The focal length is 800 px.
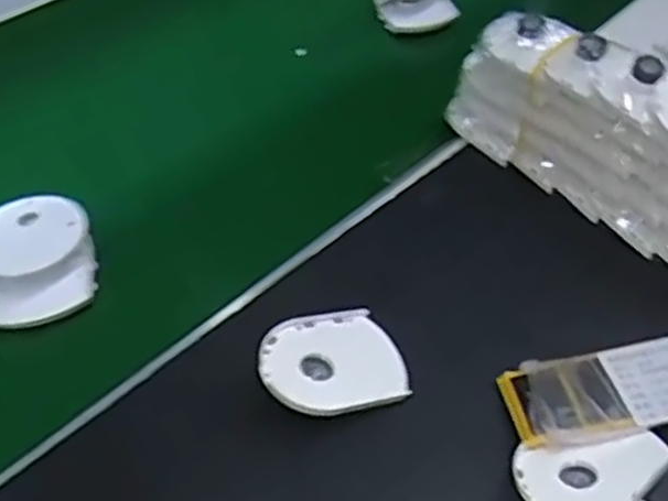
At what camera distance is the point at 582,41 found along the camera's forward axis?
47.5 centimetres

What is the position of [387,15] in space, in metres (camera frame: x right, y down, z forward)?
(0.048, -0.210, 0.702)

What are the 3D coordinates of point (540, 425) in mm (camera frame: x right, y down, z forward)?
(102, 87, 392)

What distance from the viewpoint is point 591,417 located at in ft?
1.295

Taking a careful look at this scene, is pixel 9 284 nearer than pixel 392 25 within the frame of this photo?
Yes

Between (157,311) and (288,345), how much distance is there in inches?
15.67

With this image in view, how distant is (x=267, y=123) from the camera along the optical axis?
782 millimetres

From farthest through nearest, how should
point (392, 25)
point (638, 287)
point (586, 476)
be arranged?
1. point (392, 25)
2. point (638, 287)
3. point (586, 476)

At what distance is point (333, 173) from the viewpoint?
0.757 metres

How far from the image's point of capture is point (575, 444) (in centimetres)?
38.5

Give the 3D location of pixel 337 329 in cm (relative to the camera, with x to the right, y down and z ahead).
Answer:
(0.3, 4.4, 45.0)

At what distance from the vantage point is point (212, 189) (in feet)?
2.629

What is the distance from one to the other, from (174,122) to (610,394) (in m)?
0.537

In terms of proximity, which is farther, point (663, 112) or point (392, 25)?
point (392, 25)

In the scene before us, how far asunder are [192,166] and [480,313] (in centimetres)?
38.9

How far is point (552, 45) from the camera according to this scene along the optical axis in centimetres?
48.2

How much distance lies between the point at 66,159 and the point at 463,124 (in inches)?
16.82

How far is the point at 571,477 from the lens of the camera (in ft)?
1.239

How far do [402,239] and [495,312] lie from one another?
3.10 inches

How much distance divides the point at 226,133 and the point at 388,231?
0.311 meters

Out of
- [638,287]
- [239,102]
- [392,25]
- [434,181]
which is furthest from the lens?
[239,102]

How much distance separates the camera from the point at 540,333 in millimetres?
508

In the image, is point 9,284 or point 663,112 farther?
point 9,284
